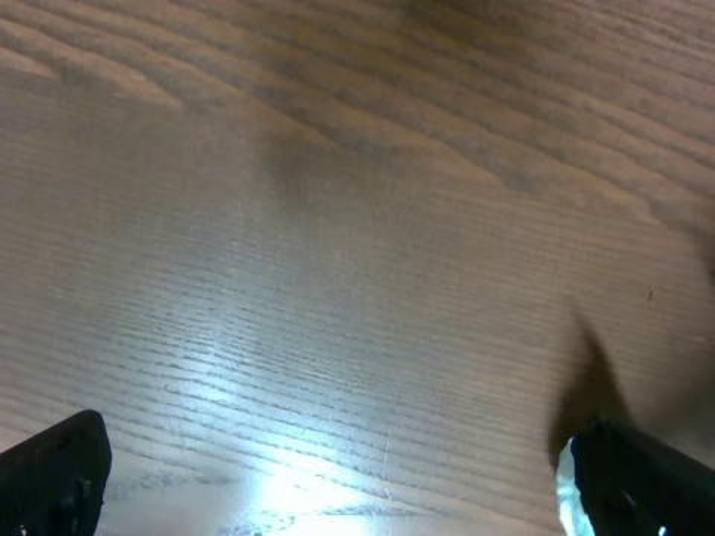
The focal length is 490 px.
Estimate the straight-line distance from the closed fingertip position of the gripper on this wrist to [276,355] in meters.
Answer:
0.158

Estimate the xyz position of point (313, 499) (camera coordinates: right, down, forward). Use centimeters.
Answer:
(-2.4, 12.6, 26.0)

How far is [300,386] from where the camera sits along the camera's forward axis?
0.251 metres

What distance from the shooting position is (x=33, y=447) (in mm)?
73

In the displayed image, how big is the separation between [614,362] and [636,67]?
0.152m

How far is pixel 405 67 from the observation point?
236mm

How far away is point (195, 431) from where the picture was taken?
25.0 cm

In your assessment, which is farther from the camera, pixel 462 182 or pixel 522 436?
pixel 522 436

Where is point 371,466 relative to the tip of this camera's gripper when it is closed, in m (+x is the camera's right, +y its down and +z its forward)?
(0.012, 0.073, 0.165)

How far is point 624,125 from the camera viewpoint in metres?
0.248

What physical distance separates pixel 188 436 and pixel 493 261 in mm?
184

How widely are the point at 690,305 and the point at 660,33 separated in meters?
0.141

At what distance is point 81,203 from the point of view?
0.757 feet

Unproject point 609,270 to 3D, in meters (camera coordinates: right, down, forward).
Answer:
(0.131, 0.001, 0.257)

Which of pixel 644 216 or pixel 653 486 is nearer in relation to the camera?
pixel 653 486

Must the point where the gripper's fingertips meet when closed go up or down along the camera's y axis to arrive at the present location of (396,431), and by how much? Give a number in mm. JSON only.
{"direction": "down", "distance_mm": 53}

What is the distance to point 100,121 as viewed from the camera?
22.7cm

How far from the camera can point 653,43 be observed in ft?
0.801

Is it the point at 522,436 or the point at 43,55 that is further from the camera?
the point at 522,436

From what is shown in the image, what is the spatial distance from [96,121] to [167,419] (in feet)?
0.504

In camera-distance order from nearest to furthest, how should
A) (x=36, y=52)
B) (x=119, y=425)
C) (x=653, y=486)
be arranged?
(x=653, y=486) → (x=36, y=52) → (x=119, y=425)

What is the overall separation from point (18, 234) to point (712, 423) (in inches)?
14.99

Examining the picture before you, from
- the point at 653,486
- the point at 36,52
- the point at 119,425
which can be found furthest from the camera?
the point at 119,425

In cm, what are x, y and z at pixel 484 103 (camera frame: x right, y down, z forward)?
(6.2, -8.1, 24.1)

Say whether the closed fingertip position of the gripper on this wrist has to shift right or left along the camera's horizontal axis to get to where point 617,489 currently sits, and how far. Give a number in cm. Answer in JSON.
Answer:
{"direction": "right", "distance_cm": 4.9}

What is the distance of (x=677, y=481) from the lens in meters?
0.069

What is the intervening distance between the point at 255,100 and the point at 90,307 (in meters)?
0.132
